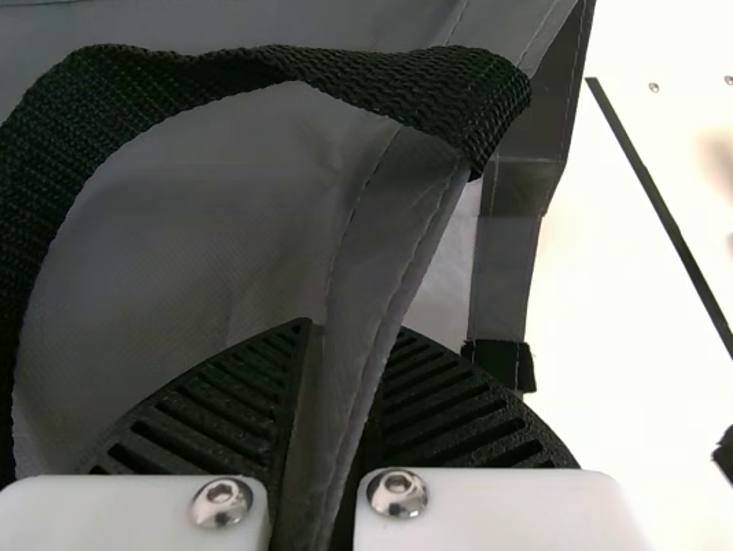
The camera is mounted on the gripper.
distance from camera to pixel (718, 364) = 48.3 centimeters
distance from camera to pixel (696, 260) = 52.5 centimeters
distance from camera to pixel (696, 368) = 47.4 centimeters
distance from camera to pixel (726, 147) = 60.6 centimeters
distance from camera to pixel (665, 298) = 49.4 centimeters
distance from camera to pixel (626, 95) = 58.6 centimeters
